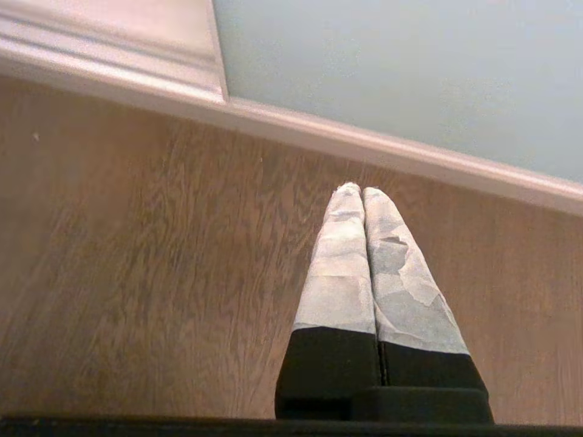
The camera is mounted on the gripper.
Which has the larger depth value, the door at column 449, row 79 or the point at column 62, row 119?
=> point at column 62, row 119
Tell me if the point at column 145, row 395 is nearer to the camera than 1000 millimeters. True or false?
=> True
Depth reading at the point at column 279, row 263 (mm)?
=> 732
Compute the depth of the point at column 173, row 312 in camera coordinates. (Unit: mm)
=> 694
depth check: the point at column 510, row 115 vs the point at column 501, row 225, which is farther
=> point at column 501, row 225
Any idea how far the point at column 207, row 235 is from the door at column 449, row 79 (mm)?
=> 488
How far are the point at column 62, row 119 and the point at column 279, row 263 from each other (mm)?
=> 511
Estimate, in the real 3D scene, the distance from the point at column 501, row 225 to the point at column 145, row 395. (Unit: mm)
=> 747
